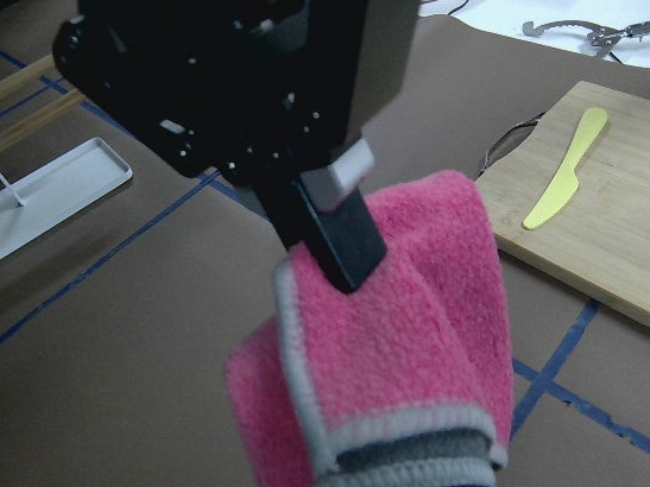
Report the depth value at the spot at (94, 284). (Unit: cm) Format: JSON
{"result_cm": 54.2}
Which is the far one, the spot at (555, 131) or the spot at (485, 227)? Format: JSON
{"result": "spot at (555, 131)"}
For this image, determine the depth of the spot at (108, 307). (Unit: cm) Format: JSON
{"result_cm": 52.0}
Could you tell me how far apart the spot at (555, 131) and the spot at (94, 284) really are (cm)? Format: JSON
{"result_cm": 48.2}
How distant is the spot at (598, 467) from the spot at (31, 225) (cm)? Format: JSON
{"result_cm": 59.6}
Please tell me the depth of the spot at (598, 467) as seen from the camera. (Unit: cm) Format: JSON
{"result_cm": 35.7}
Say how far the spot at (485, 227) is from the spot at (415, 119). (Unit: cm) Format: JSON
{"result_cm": 42.5}
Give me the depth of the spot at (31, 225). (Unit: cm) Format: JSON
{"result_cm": 62.0}
